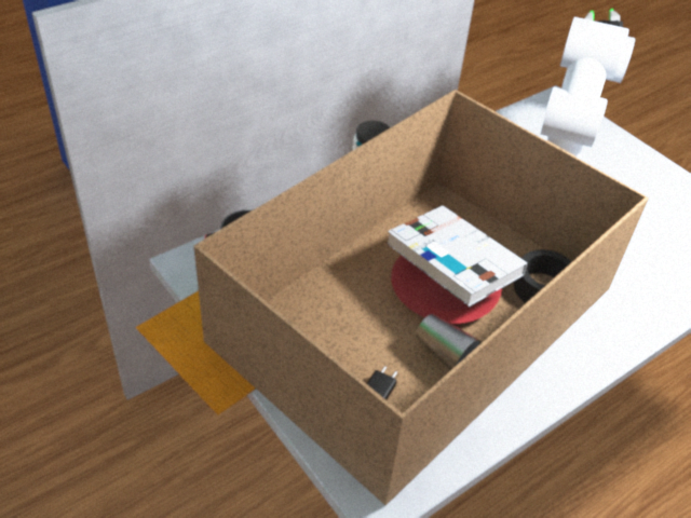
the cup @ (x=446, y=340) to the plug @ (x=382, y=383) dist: 0.12 m
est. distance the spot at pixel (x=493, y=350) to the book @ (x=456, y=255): 0.27 m
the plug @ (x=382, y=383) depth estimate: 1.24 m
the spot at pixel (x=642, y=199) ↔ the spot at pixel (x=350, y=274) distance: 0.50 m
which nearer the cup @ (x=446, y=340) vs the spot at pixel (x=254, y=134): the cup @ (x=446, y=340)
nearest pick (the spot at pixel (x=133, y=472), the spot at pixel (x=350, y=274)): the spot at pixel (x=350, y=274)
